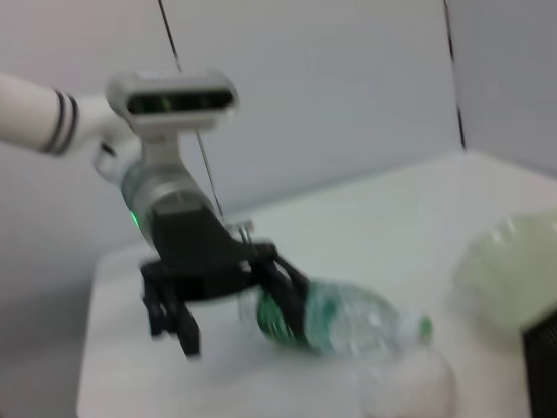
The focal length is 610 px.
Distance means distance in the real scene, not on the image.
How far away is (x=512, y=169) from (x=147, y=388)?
57.2 cm

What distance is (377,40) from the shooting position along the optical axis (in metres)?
0.900

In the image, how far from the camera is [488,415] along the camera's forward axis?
416 millimetres

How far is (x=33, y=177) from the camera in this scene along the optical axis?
85.7 cm

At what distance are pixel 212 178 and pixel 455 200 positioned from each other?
0.361 meters

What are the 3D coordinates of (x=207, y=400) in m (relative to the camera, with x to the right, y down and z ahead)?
(-0.058, 0.159, 0.507)

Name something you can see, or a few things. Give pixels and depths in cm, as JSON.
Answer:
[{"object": "paper ball", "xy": [410, 394], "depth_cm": 41.2}, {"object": "plate", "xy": [536, 257], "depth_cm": 53.8}]

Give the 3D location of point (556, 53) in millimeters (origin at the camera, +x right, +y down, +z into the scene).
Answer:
(321, -180, 703)

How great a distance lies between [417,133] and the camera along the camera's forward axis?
3.142 ft

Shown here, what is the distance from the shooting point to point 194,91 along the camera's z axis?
443 millimetres

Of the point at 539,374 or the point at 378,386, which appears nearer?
the point at 539,374

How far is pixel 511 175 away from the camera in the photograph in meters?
0.822

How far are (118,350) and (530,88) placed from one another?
22.93 inches

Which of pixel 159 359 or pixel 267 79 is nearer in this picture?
pixel 159 359

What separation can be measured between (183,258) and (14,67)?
0.541 m

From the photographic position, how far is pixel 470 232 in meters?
0.685

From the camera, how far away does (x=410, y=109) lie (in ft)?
3.092

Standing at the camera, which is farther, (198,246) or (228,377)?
(228,377)
